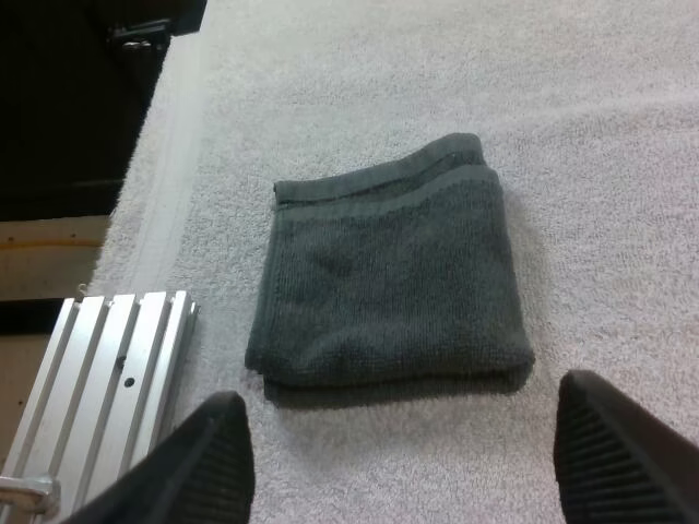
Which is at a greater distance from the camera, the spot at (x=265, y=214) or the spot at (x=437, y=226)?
spot at (x=265, y=214)

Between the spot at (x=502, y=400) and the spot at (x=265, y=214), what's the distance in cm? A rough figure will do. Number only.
19

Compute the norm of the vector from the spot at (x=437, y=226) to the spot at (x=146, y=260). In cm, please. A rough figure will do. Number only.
19

